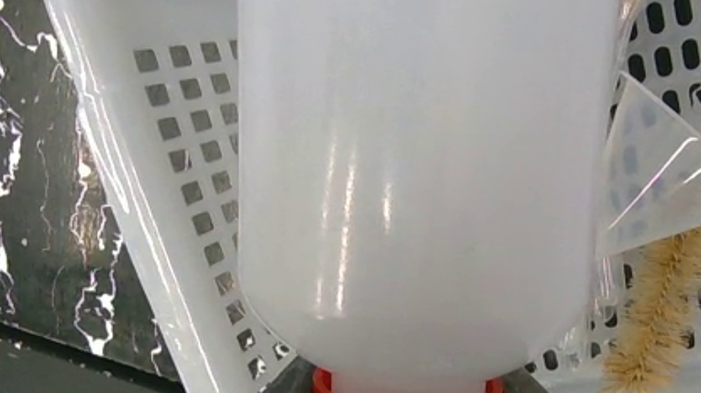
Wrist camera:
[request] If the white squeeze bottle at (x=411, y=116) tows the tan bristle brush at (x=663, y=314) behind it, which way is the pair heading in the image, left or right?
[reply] Left.
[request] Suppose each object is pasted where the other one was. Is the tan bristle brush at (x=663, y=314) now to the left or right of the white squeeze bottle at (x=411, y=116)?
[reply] Left.
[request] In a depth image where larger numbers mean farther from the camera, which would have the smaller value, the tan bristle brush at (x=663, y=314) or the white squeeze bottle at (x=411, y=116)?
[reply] The white squeeze bottle.
